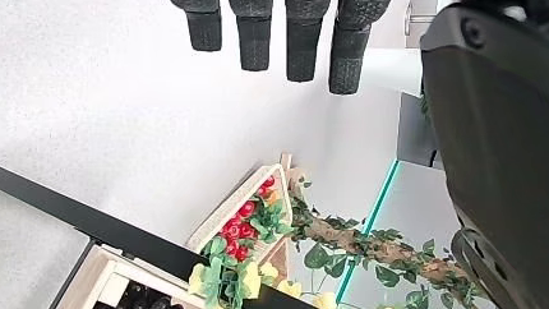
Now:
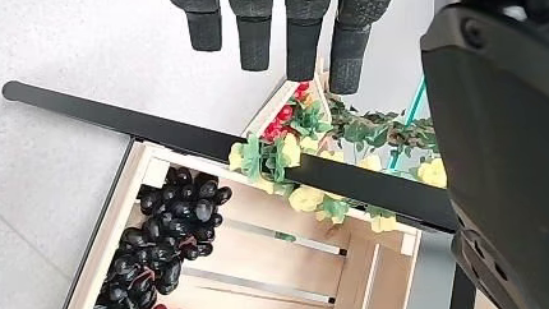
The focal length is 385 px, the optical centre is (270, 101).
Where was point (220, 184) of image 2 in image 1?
[173, 301]
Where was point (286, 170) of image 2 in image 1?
[244, 301]
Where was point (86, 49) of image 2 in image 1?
[60, 130]
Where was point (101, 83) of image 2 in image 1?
[67, 165]
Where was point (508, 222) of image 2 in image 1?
on the gripper
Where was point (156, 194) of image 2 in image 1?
out of view
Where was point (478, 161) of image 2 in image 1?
on the gripper
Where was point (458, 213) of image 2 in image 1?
on the gripper
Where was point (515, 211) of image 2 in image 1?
on the gripper
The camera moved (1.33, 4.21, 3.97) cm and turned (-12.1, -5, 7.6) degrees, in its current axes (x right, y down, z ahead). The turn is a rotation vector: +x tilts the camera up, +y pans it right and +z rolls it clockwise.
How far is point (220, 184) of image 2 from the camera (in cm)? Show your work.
Match in image 1: (173, 301)
Lens distortion: small
With the camera's turn undone = (173, 301) rotated by (12.1, 5, -7.6) degrees = (234, 212)
Shift in y = 212 - 184 = 28 px
Pixels from centre = 212 - 101 = 111 px
Depth = (focal length * move down - pixels from centre * move ahead) / shift = (385 * 4.21 - 111 * 3.97) / 28 = (1620.85 - 440.67) / 28 = 1180.18 / 28 = 42.1 cm
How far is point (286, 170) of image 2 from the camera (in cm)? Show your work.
Match in image 1: (244, 301)
Lens distortion: small
With the camera's turn undone = (244, 301) rotated by (12.1, 5, -7.6) degrees = (298, 206)
Shift in y = 206 - 170 = 36 px
Pixels from centre = 206 - 101 = 105 px
Depth = (focal length * move down - pixels from centre * move ahead) / shift = (385 * 4.21 - 105 * 3.97) / 36 = (1620.85 - 416.85) / 36 = 1204 / 36 = 33.4 cm
